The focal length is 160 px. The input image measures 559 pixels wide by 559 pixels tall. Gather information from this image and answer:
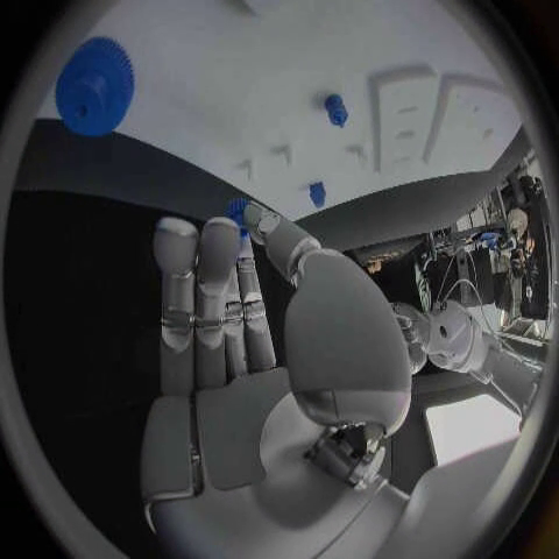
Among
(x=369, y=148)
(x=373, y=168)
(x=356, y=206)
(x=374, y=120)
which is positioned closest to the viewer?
(x=374, y=120)

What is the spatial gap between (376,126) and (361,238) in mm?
409

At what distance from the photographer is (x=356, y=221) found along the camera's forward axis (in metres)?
0.33

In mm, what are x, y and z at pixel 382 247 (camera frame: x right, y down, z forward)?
(967, -224, 1204)

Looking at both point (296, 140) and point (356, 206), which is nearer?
point (296, 140)

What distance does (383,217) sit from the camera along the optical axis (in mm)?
308

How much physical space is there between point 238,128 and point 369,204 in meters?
0.26

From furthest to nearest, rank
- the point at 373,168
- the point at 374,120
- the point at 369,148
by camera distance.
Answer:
the point at 373,168 → the point at 369,148 → the point at 374,120

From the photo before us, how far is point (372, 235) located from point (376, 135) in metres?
0.40

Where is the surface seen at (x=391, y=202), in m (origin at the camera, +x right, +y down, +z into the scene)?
(0.226, -0.118, 0.240)

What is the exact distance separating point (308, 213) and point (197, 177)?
190 mm

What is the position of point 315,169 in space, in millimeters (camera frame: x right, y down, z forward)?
(46, -101, 161)

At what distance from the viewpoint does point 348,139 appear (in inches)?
4.61

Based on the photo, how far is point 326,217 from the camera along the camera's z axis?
303 mm

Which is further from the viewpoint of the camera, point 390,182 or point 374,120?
point 390,182

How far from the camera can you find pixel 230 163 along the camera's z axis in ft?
0.45

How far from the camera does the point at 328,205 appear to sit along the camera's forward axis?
9.68 inches

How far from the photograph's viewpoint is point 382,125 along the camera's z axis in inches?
3.56

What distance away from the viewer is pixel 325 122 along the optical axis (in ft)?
0.34

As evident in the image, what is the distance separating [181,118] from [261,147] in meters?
0.07

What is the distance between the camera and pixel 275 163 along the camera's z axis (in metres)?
0.15

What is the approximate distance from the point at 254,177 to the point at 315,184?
0.288 feet

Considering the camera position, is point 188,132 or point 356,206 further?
point 356,206
